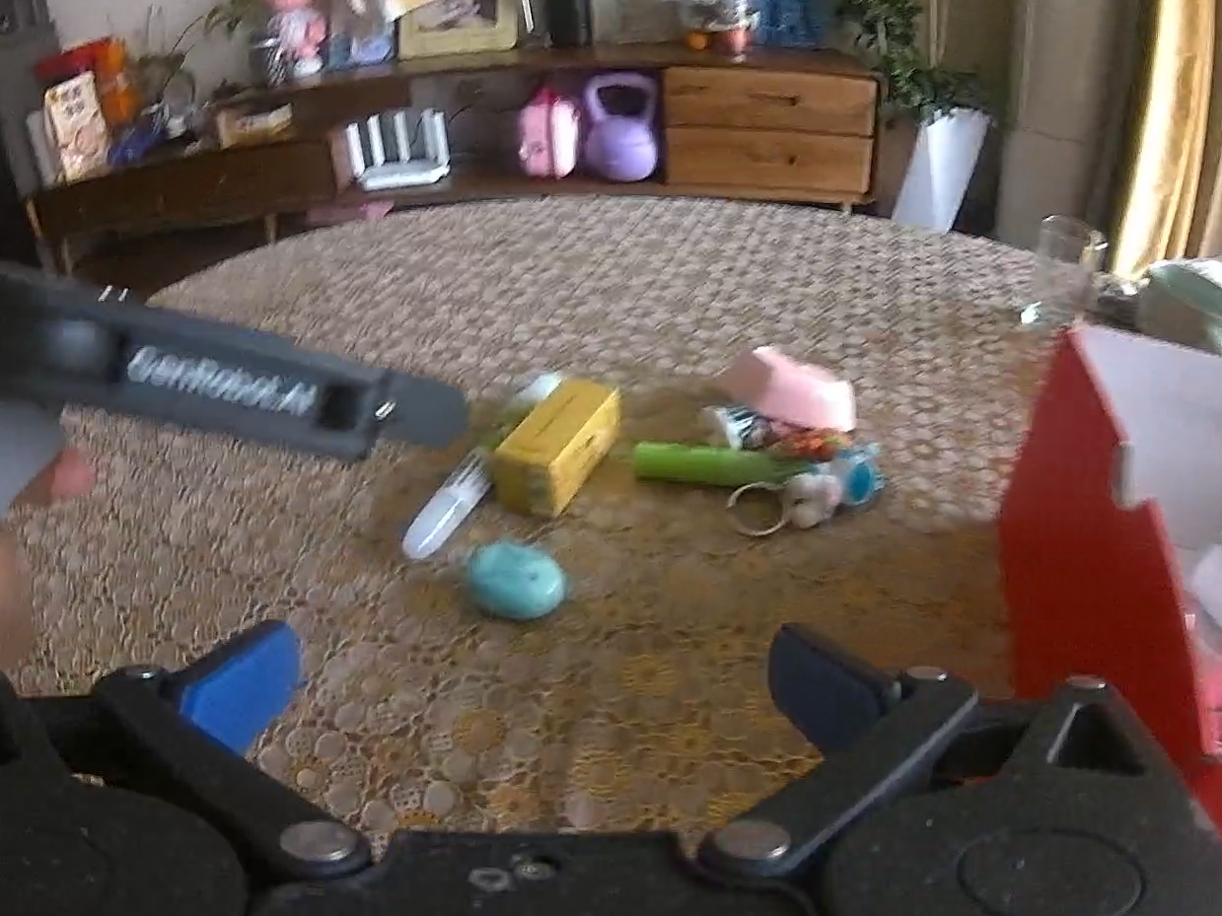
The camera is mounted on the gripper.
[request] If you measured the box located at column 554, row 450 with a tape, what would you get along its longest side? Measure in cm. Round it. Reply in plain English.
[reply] The estimate for the length of the box located at column 554, row 450 is 8 cm.
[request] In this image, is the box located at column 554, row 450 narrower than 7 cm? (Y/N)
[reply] Y
